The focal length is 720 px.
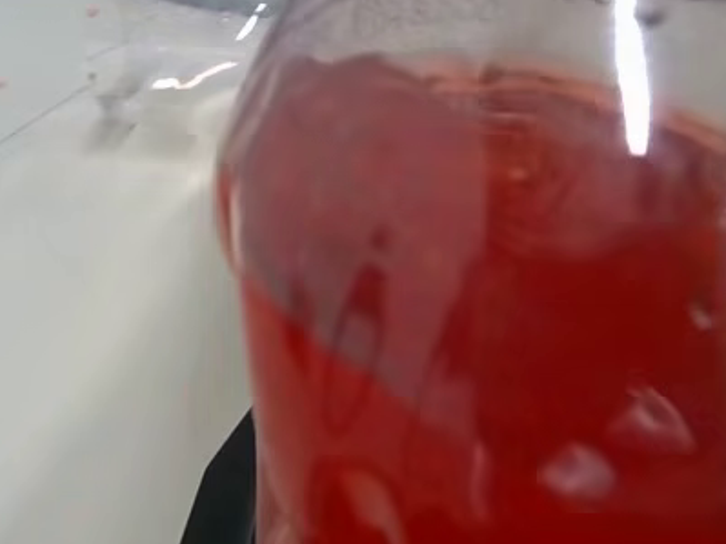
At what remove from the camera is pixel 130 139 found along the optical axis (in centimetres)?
30.3

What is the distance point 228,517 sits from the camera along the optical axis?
67 millimetres

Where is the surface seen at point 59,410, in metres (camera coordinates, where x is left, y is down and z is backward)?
(0.078, 0.036, -0.192)

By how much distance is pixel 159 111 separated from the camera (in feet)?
0.958

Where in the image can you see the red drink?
(564, 413)

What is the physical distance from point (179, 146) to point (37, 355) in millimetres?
117

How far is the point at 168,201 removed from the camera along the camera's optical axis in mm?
267

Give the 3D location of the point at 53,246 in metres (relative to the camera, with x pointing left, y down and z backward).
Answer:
(0.103, -0.009, -0.247)

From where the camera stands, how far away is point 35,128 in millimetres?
312

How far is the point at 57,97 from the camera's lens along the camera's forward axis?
1.080ft

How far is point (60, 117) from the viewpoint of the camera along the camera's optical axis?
0.318 m

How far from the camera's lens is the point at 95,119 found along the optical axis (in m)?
0.317
